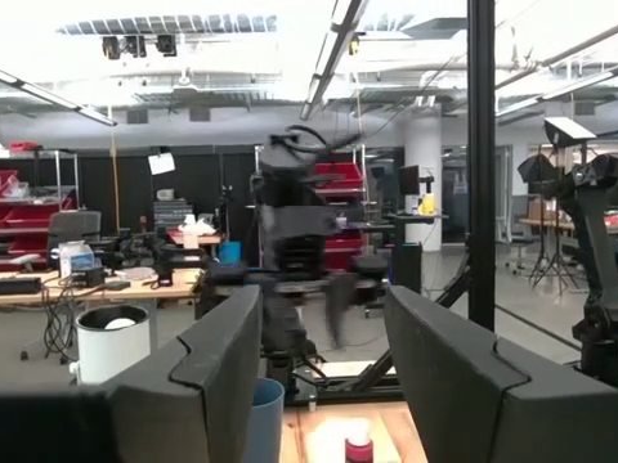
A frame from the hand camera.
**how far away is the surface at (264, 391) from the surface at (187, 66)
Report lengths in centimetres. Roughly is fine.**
Roughly 432 cm in a straight line.

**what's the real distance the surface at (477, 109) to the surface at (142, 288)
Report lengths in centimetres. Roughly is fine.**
Estimated: 175 cm.

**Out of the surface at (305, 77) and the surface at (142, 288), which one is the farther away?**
The surface at (305, 77) lies farther out.

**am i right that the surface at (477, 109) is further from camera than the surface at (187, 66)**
no

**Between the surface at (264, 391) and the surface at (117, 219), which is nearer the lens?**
The surface at (264, 391) is nearer.

